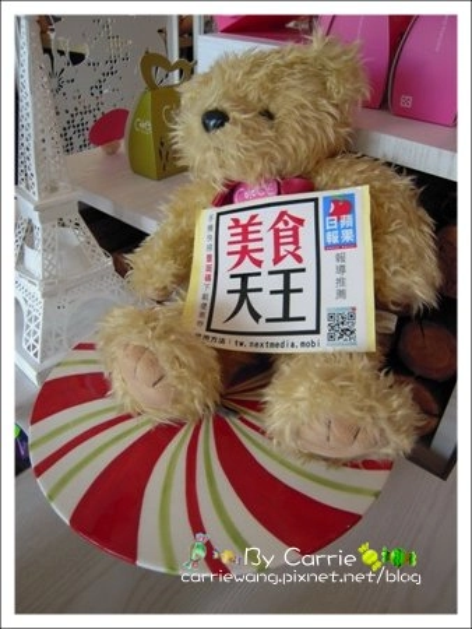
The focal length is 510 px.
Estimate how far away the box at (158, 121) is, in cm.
78.1
